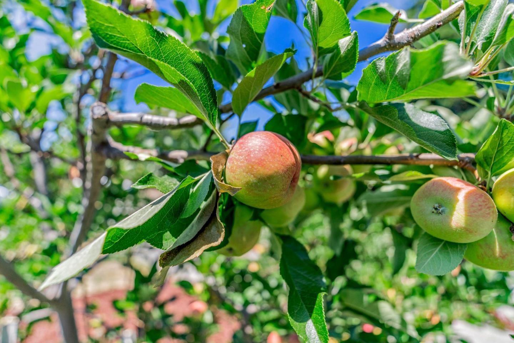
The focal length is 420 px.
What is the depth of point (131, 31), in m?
0.300
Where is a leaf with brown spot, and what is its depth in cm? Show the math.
Position in the image: (197, 236)
Opposite edges: (165, 267), (218, 196)
Size in pixels = sqrt((218 - 165)^2 + (267 - 196)^2) = 89 px
Actual size: about 6.6 cm
Distance from the camera = focal length * actual size / size in pixels = 420 * 6.6 / 89 = 31.1 cm
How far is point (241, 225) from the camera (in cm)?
41.9
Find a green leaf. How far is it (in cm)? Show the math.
Position in the image: (417, 74)
Opposite edges: (358, 83), (472, 67)
Size in pixels = sqrt((472 - 358)^2 + (83 - 67)^2) = 115 px
Actual size: about 7.9 cm
Distance from the camera = focal length * actual size / size in pixels = 420 * 7.9 / 115 = 28.9 cm
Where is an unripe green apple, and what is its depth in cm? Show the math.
Position in the image: (454, 209)
Opposite edges: (412, 199), (496, 220)
Size in pixels = sqrt((496 - 412)^2 + (220 - 199)^2) = 87 px
Actual size: about 7.6 cm
Distance from the camera = focal length * actual size / size in pixels = 420 * 7.6 / 87 = 36.7 cm
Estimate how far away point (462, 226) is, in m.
0.350
